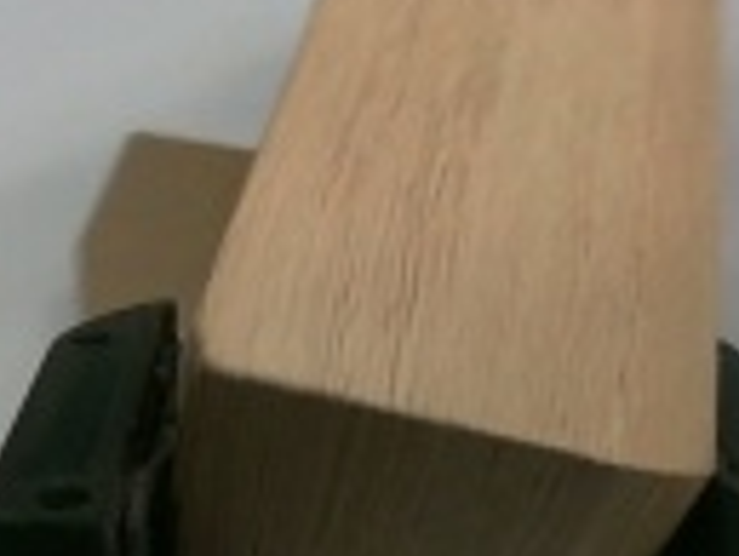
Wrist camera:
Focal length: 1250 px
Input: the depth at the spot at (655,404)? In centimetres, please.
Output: around 6.8 centimeters
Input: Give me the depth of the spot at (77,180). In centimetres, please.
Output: around 24.9 centimeters
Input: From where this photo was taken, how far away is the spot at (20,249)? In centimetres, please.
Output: around 23.4 centimeters
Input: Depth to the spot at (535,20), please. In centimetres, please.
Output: around 9.0 centimeters
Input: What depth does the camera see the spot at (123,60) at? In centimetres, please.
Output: around 27.6 centimeters
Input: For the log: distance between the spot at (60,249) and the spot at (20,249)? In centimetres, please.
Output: around 0.8 centimeters
